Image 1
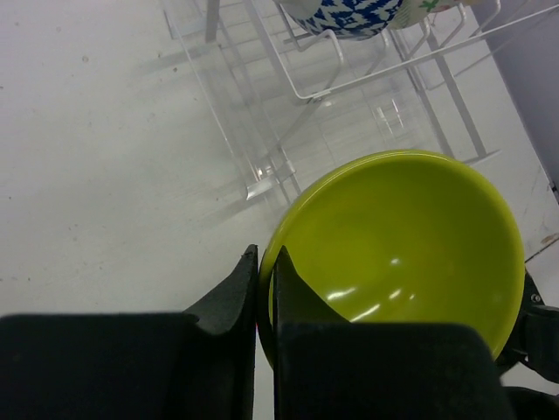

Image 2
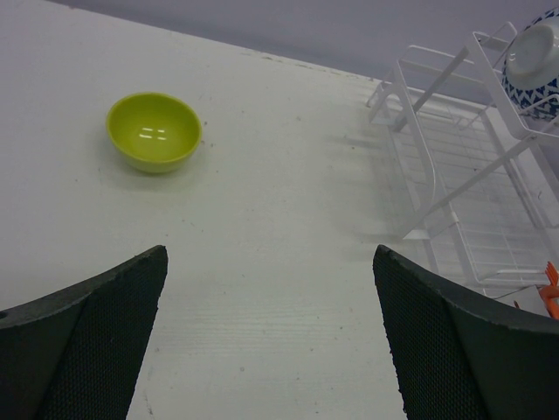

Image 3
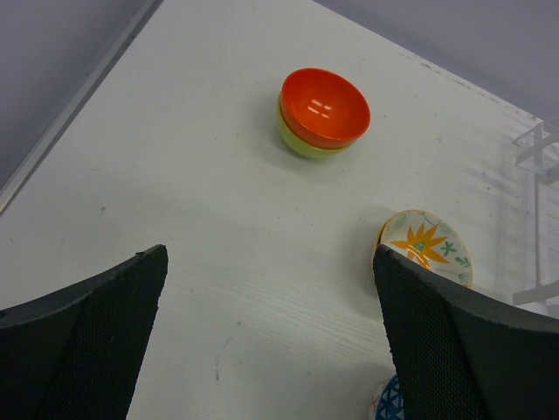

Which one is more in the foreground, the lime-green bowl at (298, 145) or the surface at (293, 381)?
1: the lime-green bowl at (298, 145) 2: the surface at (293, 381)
2
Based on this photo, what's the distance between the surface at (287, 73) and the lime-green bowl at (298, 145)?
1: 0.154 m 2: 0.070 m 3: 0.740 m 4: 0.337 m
1
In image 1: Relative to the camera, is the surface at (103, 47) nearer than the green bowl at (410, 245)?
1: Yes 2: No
2
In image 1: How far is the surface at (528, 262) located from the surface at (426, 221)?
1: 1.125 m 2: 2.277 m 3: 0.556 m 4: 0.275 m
3
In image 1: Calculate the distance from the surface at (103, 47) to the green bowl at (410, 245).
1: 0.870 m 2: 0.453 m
2
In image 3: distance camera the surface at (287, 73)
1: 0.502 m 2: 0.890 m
1
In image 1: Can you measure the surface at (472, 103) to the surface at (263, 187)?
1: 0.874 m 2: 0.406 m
2
